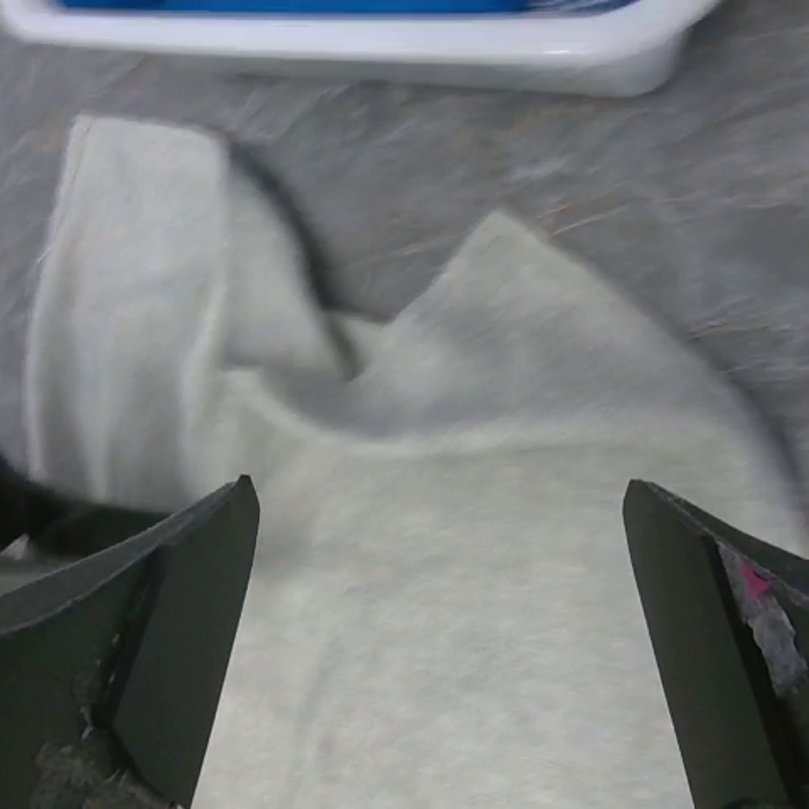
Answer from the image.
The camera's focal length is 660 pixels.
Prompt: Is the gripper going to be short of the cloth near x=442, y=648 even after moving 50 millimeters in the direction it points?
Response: Nope.

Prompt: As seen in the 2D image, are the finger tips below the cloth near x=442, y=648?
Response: Nope.

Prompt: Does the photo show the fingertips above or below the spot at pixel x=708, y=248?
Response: Below.

